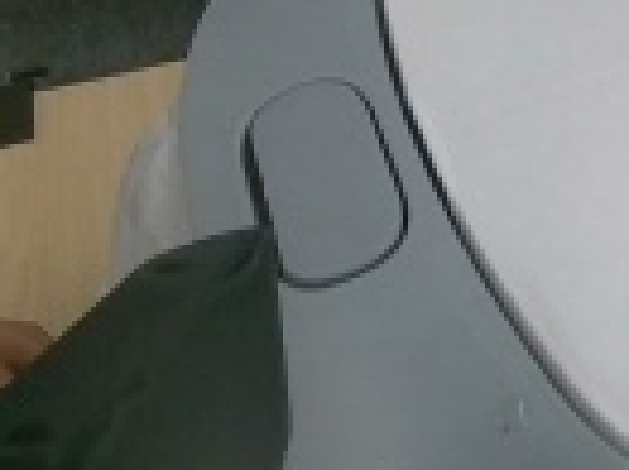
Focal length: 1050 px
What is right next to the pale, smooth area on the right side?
A grey plastic surface borders it, separated by a dark curved line.
Tell me which of the oblong release button at x=324, y=175 and point x=36, y=246 is more distant from the lens.
point x=36, y=246
Camera-to-point x=439, y=208 range?
15.3 cm
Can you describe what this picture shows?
A close-up of a smooth grey plastic surface with a rounded oblong button-like panel, a curved pale section on the right, and dark green material in the lower left.
Would you say point x=175, y=227 is behind point x=434, y=414, depth-wise, from the camera's view? Write 1 for yes and 0 for no.
1
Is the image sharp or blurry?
It is rather blurry and low in detail.
